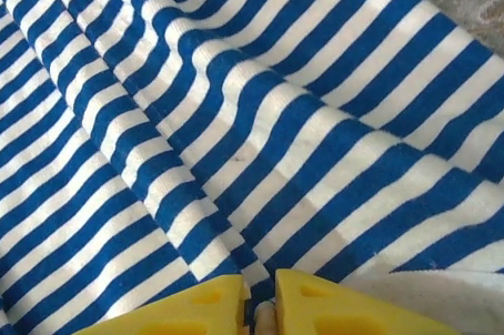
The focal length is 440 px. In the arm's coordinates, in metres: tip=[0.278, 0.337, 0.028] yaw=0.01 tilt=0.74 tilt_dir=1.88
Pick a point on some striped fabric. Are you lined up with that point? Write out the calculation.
Striped fabric: at (171, 84)
Where the gripper would land if it went straight down: (262, 292)
Error right in the image ≈ -0.026 m
Error up in the image ≈ 0.053 m
Image right, in the arm's axes = (cos(yaw), sin(yaw)) = (cos(0.01), sin(0.01)) = (1.000, 0.010)
Image up, in the arm's axes = (-sin(yaw), cos(yaw)) = (-0.010, 1.000)
Move = error right × image right + error up × image up = -0.026 × (1.000, 0.010) + 0.053 × (-0.010, 1.000) = (-0.027, 0.053) m
New position = tip + move = (0.278, 0.337) + (-0.027, 0.053) = (0.251, 0.390) m
Length of the move = √((-0.027)² + 0.053²) = 0.059 m
Lined up (within 0.02 m)? 0.059 ≥ 0.02, so no
